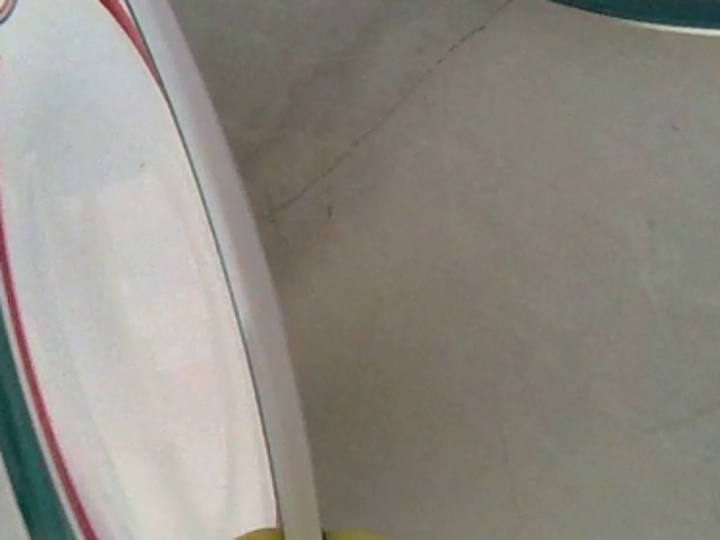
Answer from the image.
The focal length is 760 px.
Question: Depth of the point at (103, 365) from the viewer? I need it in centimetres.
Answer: 17.7

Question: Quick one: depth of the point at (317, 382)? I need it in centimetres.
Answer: 15.5

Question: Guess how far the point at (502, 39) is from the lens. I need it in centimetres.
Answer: 13.0

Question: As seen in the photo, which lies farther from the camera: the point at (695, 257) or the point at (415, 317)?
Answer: point at (415, 317)

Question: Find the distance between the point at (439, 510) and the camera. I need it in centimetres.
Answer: 14.4

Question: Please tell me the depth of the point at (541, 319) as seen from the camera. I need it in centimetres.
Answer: 13.1

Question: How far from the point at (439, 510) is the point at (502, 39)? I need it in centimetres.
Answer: 8.6

